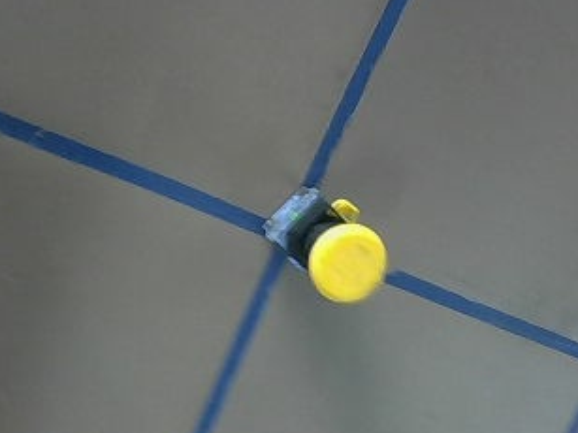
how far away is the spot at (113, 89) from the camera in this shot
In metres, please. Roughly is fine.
approximately 0.43 m

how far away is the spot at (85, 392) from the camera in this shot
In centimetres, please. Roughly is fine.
approximately 47 cm

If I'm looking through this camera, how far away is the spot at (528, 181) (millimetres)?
approximately 512 mm

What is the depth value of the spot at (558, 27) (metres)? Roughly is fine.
approximately 0.49 m

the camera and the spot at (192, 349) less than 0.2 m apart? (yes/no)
no

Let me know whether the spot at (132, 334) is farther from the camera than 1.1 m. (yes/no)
no

